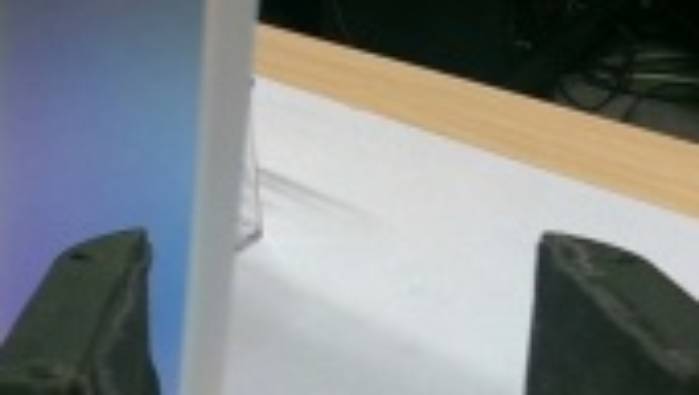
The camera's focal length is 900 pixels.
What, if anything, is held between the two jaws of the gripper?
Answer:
The jaws are open, and nothing appears to be gripped between them.
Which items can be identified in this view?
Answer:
The view shows two dark gripper jaws, an upright object with a blue and purple face and a pale edge, a white surface with a wood-toned border, and some cables in the dark background.
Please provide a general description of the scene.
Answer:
The camera looks past two dark gripper jaws towards a white surface bordered by a light wood-toned strip. An upright object with a blue-to-purple face and a pale edge occupies the left side of the view. Beyond the surface, the background is dark, with some cables visible at the upper right.
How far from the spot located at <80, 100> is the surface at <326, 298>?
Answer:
7.7 inches
